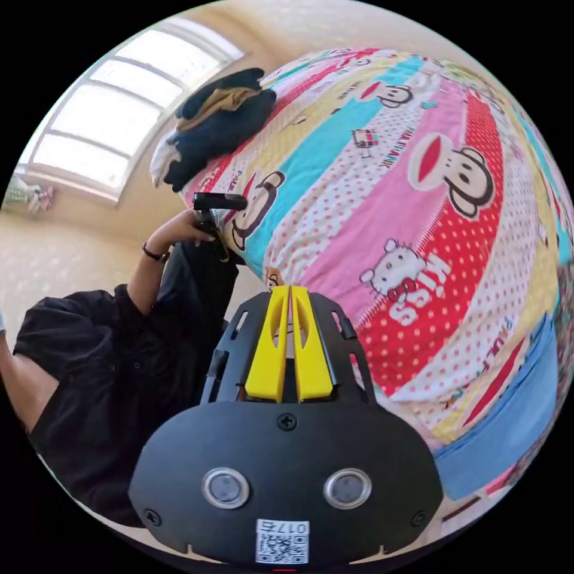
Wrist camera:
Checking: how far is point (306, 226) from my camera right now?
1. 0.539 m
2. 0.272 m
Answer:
2
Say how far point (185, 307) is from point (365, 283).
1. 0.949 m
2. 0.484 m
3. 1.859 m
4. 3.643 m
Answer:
2
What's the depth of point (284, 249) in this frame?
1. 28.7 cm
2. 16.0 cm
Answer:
1
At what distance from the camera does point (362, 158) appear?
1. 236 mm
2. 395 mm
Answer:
1
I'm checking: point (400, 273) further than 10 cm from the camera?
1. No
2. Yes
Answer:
2
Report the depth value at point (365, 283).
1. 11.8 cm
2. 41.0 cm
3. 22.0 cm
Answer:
3
